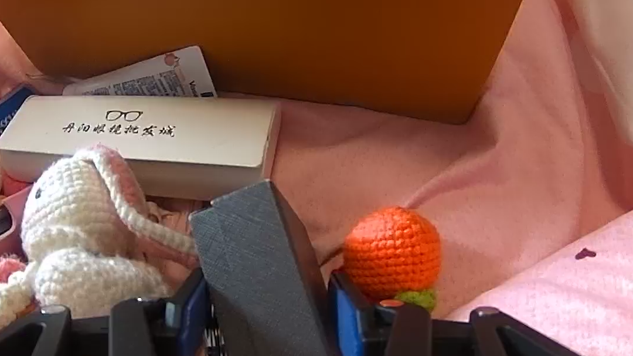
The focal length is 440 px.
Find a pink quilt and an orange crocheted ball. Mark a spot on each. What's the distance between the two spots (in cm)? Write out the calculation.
Pink quilt: pixel (586, 204), depth ≈ 19.6 cm
Orange crocheted ball: pixel (394, 247), depth ≈ 16.4 cm
Offset in the image plane ≈ 12.7 cm
Depth offset = 19.6 - 16.4 = 3.2 cm
Total distance = √(offset in the image plane² + depth offset²) = √(12.7² + 3.2²) = 13.1 cm
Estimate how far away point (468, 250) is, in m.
0.187
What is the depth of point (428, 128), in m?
0.228
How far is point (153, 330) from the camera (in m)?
0.097
